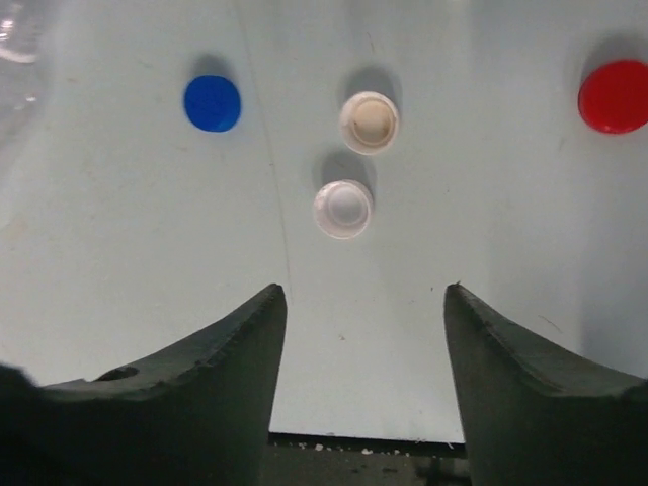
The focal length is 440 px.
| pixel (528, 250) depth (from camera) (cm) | 21.6 |
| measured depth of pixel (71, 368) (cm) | 34.9 |
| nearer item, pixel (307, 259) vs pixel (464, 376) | pixel (464, 376) |
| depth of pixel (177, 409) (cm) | 7.0 |
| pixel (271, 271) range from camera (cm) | 26.9 |
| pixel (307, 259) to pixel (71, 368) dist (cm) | 22.0 |
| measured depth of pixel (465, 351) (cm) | 11.1 |
